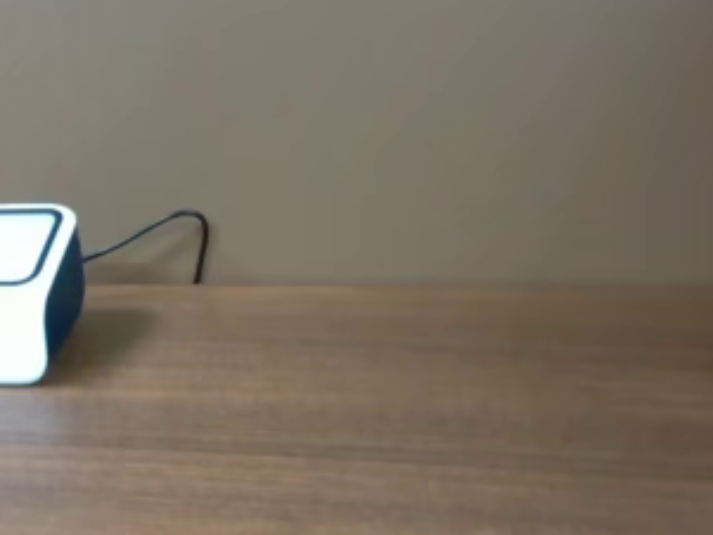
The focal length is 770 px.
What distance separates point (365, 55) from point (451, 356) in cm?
22.4

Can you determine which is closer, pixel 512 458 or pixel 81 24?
pixel 512 458

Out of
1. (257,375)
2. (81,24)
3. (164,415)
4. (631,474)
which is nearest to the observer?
(631,474)

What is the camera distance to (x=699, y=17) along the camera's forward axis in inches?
21.93

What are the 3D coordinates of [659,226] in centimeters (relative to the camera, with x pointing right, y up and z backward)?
(22.8, 3.0, -61.6)

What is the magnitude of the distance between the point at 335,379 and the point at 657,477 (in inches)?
7.51

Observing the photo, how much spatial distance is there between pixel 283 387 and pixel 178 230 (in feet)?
0.652

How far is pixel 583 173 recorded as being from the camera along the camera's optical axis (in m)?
0.600

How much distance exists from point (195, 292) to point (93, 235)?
0.100m

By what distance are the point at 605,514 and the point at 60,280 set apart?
0.356m

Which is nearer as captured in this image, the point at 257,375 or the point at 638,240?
the point at 257,375

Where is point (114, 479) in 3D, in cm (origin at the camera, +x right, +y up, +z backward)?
(-13.0, -11.4, -39.5)

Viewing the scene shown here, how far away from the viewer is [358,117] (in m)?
0.583

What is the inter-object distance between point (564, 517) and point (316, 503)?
12.0 cm

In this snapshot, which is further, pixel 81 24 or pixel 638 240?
pixel 638 240

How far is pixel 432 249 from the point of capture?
62.5cm

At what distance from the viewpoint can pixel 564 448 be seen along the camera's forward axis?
0.429 metres

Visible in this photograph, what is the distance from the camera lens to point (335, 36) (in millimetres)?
561

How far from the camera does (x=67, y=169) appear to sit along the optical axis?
1.967 feet

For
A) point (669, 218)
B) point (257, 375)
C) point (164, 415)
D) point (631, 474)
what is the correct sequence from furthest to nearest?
1. point (669, 218)
2. point (257, 375)
3. point (164, 415)
4. point (631, 474)

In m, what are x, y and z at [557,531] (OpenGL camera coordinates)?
(0.094, -0.125, -0.369)

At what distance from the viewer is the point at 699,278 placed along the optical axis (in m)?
0.633

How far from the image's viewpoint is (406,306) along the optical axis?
59.1 centimetres
